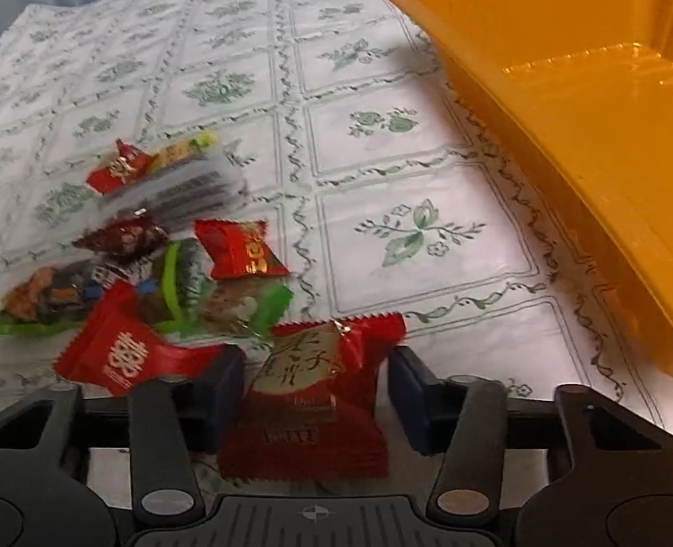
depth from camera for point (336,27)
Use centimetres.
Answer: about 36.6 centimetres
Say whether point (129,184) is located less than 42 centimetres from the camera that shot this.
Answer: yes
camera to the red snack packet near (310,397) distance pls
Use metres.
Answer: about 0.123 metres
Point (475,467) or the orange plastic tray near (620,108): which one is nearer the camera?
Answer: point (475,467)
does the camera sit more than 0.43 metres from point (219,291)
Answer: no
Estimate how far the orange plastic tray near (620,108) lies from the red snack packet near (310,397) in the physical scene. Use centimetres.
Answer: about 24.6 centimetres
